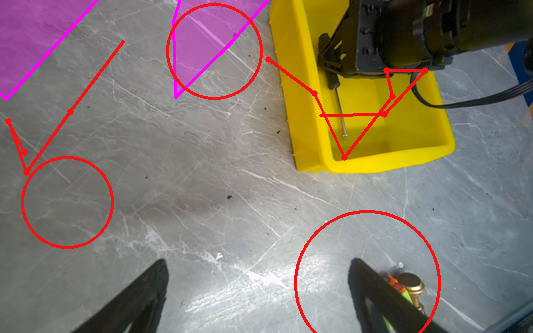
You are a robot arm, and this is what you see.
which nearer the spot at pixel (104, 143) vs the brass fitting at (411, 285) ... spot at pixel (104, 143)
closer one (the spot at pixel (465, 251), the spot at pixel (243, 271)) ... spot at pixel (243, 271)
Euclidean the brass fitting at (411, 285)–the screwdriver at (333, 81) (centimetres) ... 26.3
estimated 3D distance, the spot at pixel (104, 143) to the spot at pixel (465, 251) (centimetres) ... 51.2
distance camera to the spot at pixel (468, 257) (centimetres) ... 29.2
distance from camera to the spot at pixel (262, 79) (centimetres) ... 24.9
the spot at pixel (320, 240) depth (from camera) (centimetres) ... 23.3
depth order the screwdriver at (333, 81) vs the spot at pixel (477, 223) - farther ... spot at pixel (477, 223)
